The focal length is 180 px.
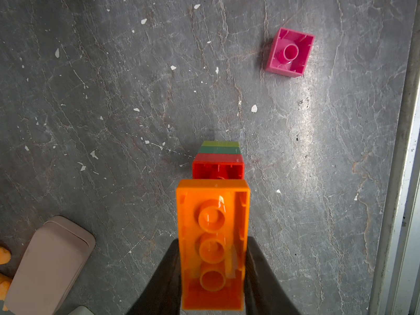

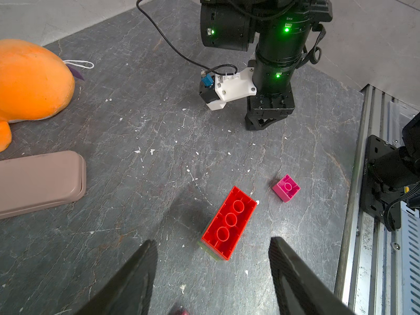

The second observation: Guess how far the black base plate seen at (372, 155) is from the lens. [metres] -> Approximately 0.381 m.
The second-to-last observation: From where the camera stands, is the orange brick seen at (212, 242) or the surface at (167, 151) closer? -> The orange brick seen at (212, 242) is nearer.
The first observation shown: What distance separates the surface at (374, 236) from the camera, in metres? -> Somewhere near 0.218 m.
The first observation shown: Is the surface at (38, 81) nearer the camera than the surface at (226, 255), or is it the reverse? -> It looks like the surface at (226, 255) is nearer.
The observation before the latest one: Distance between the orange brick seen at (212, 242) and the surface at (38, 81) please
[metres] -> My estimate is 0.259 m.
